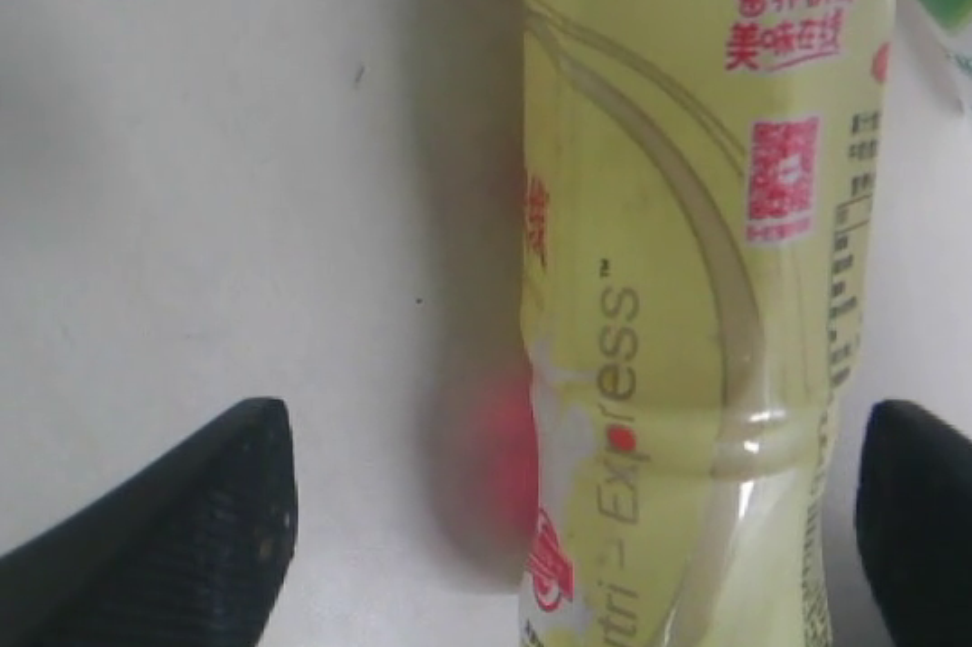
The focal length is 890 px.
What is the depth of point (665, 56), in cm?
13.4
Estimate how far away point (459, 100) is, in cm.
17.4
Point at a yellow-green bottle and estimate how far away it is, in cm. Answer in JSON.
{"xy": [705, 271], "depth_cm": 14.1}
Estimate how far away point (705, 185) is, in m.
0.138
